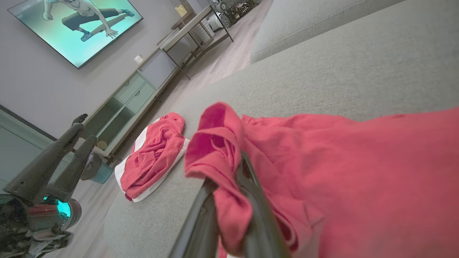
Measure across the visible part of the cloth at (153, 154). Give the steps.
Actual size ≈ 19.3 cm
Edges: (124, 192), (182, 117)
Size in the image = √((182 − 124)² + (192 − 117)²) = 95 px
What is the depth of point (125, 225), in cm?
33.5
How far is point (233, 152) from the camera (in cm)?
9.5
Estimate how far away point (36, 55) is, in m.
1.675
